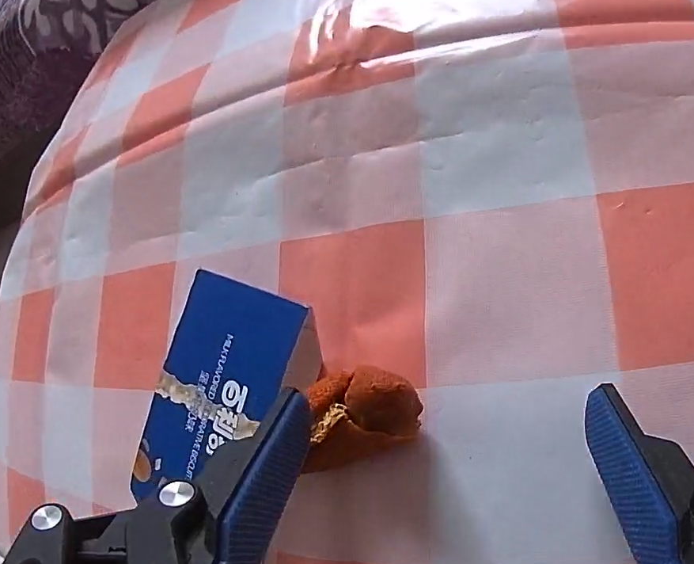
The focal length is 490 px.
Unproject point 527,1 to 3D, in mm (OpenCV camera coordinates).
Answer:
(66, -112, 161)

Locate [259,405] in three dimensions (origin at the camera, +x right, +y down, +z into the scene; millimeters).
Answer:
(-28, 37, 144)

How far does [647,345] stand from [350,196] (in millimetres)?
110

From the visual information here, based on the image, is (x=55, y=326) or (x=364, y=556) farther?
(x=55, y=326)

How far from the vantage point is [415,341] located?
14.7 cm

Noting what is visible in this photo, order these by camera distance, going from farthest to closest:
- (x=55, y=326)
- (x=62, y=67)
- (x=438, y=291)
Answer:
(x=62, y=67) > (x=55, y=326) > (x=438, y=291)

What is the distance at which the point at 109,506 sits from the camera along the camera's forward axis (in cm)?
19.0

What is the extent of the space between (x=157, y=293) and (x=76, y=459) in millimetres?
100

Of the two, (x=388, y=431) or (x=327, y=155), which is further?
(x=327, y=155)

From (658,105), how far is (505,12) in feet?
0.24

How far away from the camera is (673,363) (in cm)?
11.0

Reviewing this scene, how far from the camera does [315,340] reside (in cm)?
15.1

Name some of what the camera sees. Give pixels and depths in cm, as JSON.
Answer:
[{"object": "crumpled orange-brown scrap", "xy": [372, 411], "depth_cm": 12.8}, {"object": "blue biscuit box", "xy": [221, 383], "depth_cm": 15.4}, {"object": "checked counter", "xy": [617, 129], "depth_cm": 13.4}]

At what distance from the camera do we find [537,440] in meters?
0.12

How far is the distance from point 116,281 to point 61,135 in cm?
18.6

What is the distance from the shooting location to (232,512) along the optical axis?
76mm

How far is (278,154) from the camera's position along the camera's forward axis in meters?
0.19

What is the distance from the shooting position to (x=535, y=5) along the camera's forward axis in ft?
0.52
